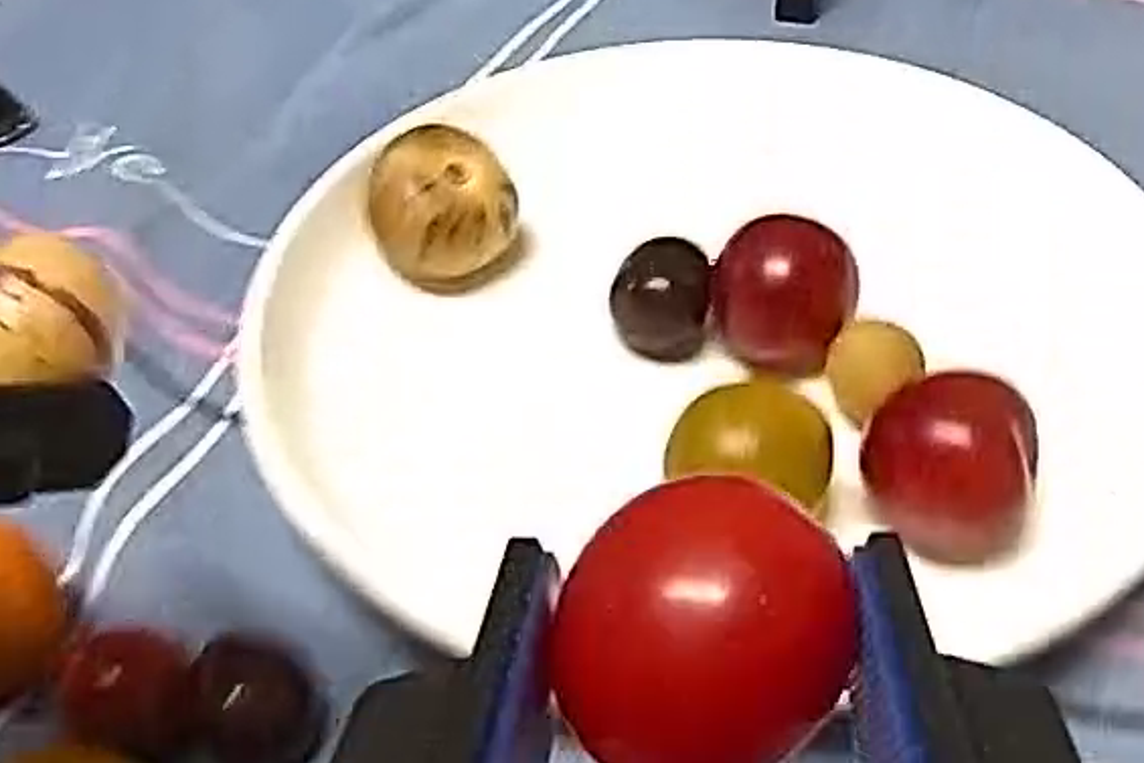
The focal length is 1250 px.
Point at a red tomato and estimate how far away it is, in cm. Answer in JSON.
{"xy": [703, 630], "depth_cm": 10.2}
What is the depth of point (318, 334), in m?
0.326
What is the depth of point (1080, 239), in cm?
35.5
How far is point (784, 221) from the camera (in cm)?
32.6
